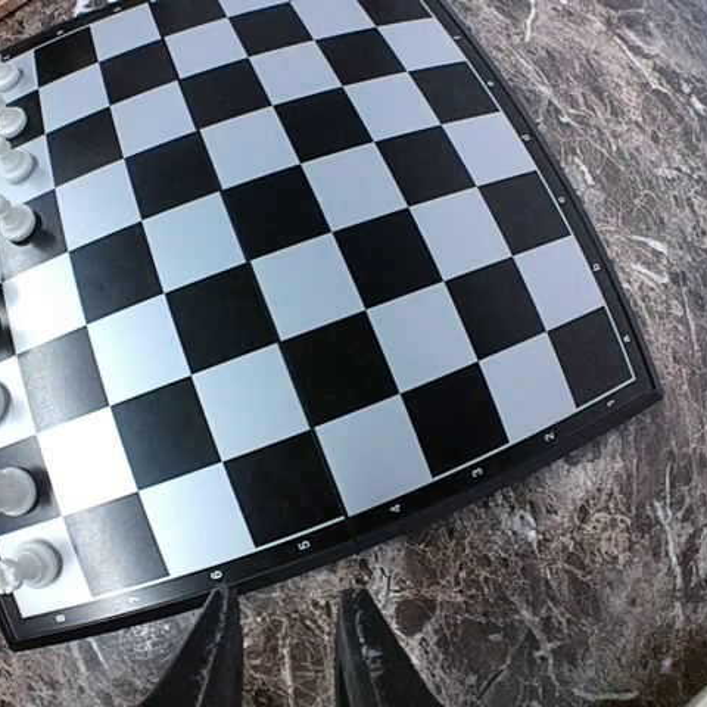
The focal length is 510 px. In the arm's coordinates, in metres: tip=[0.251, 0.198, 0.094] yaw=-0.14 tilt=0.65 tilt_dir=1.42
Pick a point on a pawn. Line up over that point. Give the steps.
Pawn: pixel (16, 162)
Spot straight below the gripper: (287, 550)
Error right in the picture ≈ -0.114 m
Error up in the picture ≈ 0.148 m
Picture right, in the arm's axes = (cos(yaw), sin(yaw)) = (cos(-0.14), sin(-0.14)) = (0.990, -0.140)
Picture up, in the arm's axes = (-sin(yaw), cos(yaw)) = (0.140, 0.990)
Move = error right * picture right + error up * picture up = -0.114 * (0.990, -0.140) + 0.148 * (0.140, 0.990) = (-0.092, 0.162) m
Goal = tip + move = (0.251, 0.198) + (-0.092, 0.162) = (0.159, 0.360) m
Distance to move = sqrt((-0.092)^2 + 0.162^2) = 0.186 m
Lined up before the move (within 0.02 m)? 0.186 >= 0.02, so no
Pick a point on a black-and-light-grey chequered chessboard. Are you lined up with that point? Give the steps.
Black-and-light-grey chequered chessboard: pixel (308, 308)
Spot straight below the gripper: (287, 550)
Error right in the picture ≈ 0.008 m
Error up in the picture ≈ 0.083 m
Picture right, in the arm's axes = (cos(yaw), sin(yaw)) = (cos(-0.14), sin(-0.14)) = (0.990, -0.140)
Picture up, in the arm's axes = (-sin(yaw), cos(yaw)) = (0.140, 0.990)
Move = error right * picture right + error up * picture up = 0.008 * (0.990, -0.140) + 0.083 * (0.140, 0.990) = (0.020, 0.081) m
Goal = tip + move = (0.251, 0.198) + (0.020, 0.081) = (0.271, 0.279) m
Distance to move = sqrt(0.020^2 + 0.081^2) = 0.083 m
Lined up (within 0.02 m)? 0.083 >= 0.02, so no
